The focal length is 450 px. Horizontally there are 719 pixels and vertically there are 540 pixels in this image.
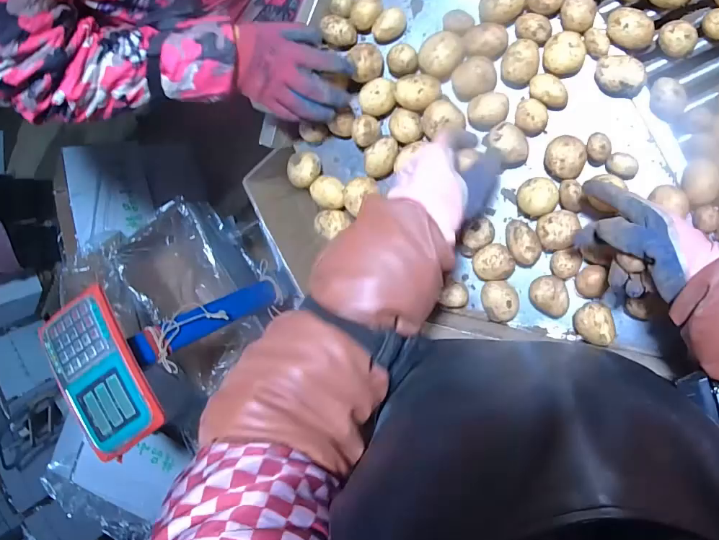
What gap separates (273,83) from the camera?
1.570 ft

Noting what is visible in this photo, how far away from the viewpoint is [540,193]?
455 mm

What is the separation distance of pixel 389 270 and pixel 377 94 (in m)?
0.264

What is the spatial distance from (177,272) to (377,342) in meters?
0.878

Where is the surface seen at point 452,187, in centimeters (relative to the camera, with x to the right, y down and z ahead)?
(8.3, -7.6, 39.7)

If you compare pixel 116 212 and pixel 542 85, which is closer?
pixel 542 85

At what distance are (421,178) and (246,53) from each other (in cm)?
25.5

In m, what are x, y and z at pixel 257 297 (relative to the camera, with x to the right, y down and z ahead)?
(-0.245, 0.063, 1.040)

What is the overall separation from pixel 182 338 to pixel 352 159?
48.3 cm

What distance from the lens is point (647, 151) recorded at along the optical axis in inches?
16.58

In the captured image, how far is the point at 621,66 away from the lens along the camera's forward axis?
0.381 meters

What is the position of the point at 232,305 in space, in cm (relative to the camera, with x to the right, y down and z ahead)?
(-28.3, 7.5, 95.0)

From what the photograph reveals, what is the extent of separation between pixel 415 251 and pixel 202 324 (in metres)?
0.626

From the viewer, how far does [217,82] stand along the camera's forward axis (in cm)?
45.3

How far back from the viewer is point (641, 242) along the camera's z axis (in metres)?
0.322

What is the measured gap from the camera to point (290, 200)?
0.838m

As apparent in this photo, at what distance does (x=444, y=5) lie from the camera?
49.6 centimetres

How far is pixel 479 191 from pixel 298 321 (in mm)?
206

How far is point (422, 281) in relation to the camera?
0.364m
